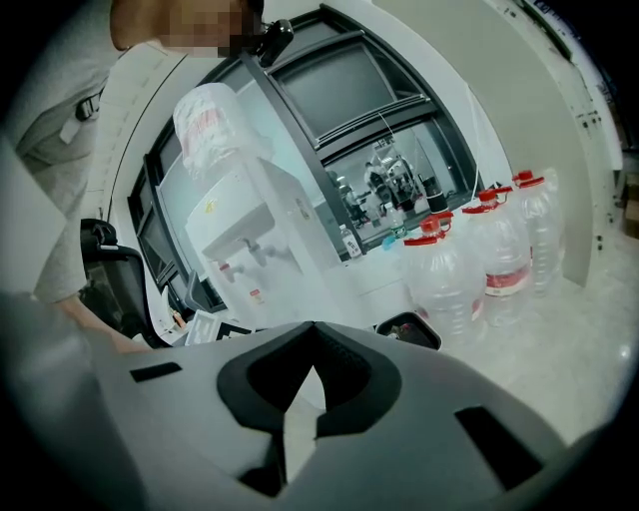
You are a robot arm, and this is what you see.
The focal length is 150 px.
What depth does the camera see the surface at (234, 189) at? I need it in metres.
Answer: Around 0.275 metres
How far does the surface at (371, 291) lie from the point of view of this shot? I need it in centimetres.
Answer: Around 64.7 centimetres
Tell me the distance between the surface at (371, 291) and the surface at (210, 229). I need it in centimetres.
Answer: Around 64.8 centimetres
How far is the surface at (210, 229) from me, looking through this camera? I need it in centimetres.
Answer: Around 31.2 centimetres
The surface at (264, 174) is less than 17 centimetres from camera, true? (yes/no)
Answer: No
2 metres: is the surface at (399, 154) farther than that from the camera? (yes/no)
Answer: No
